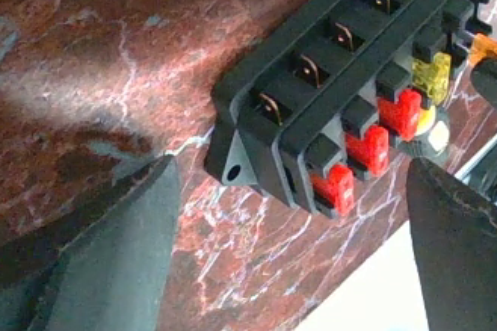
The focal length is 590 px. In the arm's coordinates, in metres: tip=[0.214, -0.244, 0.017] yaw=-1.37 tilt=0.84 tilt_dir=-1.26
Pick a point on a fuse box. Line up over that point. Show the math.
Fuse box: pixel (346, 68)
Spot straight below the gripper: (263, 157)
Error right in the image ≈ 0.030 m
Error up in the image ≈ 0.011 m
Image right, in the arm's axes = (cos(yaw), sin(yaw)) = (cos(-1.37), sin(-1.37)) = (0.199, -0.980)
Image up, in the arm's axes = (-sin(yaw), cos(yaw)) = (0.980, 0.199)
Move = error right × image right + error up × image up = 0.030 × (0.199, -0.980) + 0.011 × (0.980, 0.199) = (0.017, -0.027) m
New position = tip + move = (0.214, -0.244) + (0.017, -0.027) = (0.231, -0.271) m
Length of the move = √(0.017² + (-0.027)²) = 0.032 m
Lined up before the move (within 0.02 m)? 0.032 ≥ 0.02, so no
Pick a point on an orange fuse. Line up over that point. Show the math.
Orange fuse: pixel (488, 49)
Spot straight below the gripper: (263, 157)
Error right in the image ≈ 0.073 m
Error up in the image ≈ 0.002 m
Image right, in the arm's axes = (cos(yaw), sin(yaw)) = (cos(-1.37), sin(-1.37)) = (0.199, -0.980)
Image up, in the arm's axes = (-sin(yaw), cos(yaw)) = (0.980, 0.199)
Move = error right × image right + error up × image up = 0.073 × (0.199, -0.980) + 0.002 × (0.980, 0.199) = (0.016, -0.071) m
New position = tip + move = (0.214, -0.244) + (0.016, -0.071) = (0.230, -0.315) m
Length of the move = √(0.016² + (-0.071)²) = 0.073 m
Lined up before the move (within 0.02 m)? 0.073 ≥ 0.02, so no
